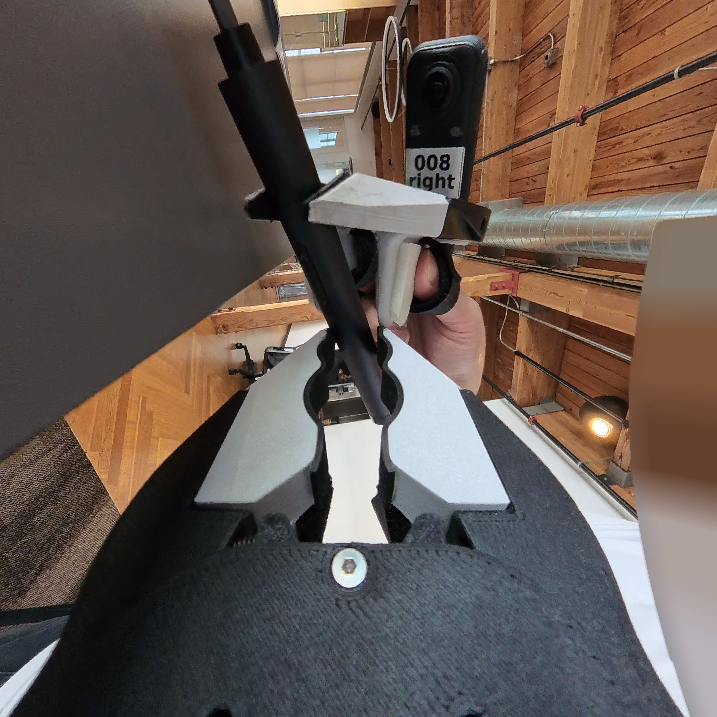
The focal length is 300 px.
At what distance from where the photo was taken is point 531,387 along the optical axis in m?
3.274

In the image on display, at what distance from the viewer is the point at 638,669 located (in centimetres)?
4.3

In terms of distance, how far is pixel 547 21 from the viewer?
9.087ft

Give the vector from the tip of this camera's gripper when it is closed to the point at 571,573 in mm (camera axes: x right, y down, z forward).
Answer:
(38, 52, -100)

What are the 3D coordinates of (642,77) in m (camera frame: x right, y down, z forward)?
(1.954, -1.934, 2.067)

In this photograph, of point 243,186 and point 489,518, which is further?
point 243,186

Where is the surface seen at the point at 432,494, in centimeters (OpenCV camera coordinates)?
(1.6, 2.9, 6.5)

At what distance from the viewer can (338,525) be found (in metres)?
2.353

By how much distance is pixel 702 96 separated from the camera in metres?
1.771

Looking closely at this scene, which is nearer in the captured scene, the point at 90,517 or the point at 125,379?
the point at 90,517

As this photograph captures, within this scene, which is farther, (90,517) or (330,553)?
(90,517)

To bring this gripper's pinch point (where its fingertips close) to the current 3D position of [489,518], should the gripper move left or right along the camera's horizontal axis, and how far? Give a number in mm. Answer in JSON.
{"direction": "right", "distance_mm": 27}

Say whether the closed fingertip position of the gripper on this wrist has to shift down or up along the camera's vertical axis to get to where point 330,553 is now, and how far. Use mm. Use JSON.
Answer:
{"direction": "down", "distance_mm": 48}

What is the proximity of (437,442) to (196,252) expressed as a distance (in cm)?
7.2

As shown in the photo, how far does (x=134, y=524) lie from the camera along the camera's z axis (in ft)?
0.198

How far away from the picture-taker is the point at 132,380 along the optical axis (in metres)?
1.586

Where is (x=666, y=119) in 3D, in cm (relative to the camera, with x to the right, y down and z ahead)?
(201.8, -156.4, 197.0)

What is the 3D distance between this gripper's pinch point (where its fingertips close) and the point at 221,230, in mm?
83

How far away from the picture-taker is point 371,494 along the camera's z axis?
100.61 inches

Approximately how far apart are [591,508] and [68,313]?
2956 mm

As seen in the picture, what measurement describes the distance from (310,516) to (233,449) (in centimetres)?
15.9

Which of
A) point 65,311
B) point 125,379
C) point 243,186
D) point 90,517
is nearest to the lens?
point 65,311

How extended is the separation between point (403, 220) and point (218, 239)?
61mm

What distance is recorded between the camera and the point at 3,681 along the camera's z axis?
0.216m

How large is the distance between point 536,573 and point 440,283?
0.117m

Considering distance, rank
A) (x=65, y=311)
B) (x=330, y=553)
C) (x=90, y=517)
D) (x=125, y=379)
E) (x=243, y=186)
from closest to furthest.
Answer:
(x=65, y=311) → (x=330, y=553) → (x=243, y=186) → (x=90, y=517) → (x=125, y=379)

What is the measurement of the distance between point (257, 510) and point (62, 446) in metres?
1.584
